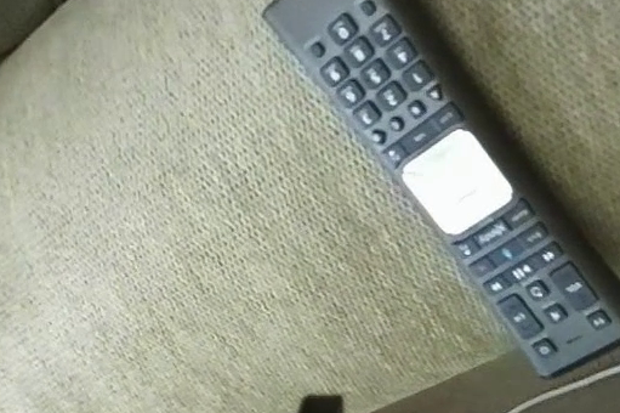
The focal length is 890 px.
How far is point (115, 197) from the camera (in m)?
0.411
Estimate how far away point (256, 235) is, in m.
0.393
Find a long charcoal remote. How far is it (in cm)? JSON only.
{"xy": [455, 180], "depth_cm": 33.5}
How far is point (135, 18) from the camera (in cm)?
40.6
